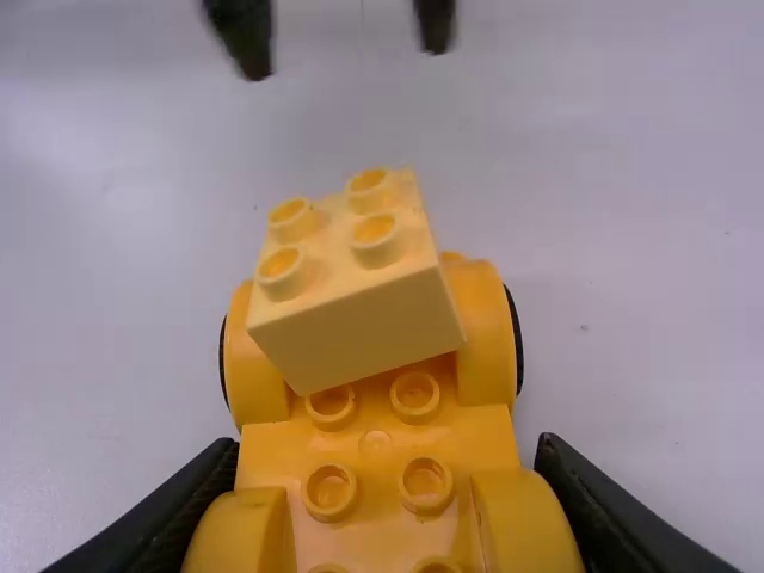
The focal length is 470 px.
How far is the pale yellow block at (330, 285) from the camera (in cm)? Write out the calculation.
Real size ≈ 3.2 cm
Endpoints: (249, 311), (436, 252)
Size in pixels = √((436 − 249)² + (311 − 252)²) = 196 px
Distance = focal length × real size ÷ size in pixels = 470 × 3.2 ÷ 196 = 7.7 cm
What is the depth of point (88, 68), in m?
0.238
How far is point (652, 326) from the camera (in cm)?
12.0
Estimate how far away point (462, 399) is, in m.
0.090
